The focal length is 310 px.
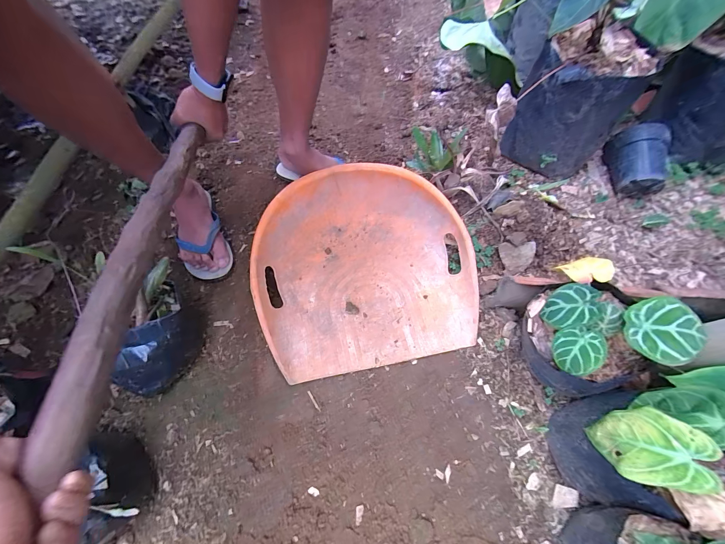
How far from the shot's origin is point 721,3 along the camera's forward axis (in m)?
0.543

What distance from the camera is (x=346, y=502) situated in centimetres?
49.7

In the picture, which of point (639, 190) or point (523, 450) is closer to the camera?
point (523, 450)

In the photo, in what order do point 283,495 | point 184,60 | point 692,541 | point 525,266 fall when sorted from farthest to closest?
point 184,60 > point 525,266 > point 283,495 > point 692,541

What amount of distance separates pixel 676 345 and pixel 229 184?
897mm

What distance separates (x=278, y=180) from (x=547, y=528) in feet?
2.859

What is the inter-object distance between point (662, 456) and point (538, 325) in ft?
0.640

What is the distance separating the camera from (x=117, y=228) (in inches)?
29.03

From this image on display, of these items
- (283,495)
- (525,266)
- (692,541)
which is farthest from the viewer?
(525,266)

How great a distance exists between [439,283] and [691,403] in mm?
393

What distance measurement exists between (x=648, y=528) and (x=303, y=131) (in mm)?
850

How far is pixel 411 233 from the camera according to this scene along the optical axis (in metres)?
0.709

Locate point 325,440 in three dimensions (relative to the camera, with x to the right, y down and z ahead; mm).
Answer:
(-64, 294, 535)

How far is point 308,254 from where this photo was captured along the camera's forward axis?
2.261 feet

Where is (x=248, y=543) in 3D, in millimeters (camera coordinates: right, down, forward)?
(-171, 408, 460)

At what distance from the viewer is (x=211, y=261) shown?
0.661 m

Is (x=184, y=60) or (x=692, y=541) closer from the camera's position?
(x=692, y=541)

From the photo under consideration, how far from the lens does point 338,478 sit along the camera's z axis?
512 millimetres

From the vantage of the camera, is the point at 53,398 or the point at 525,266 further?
the point at 525,266

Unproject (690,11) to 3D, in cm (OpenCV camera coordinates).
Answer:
(61.5, -48.8, 57.4)

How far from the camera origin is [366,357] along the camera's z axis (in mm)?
590

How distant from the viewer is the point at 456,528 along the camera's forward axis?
0.481 m

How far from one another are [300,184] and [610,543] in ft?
2.281
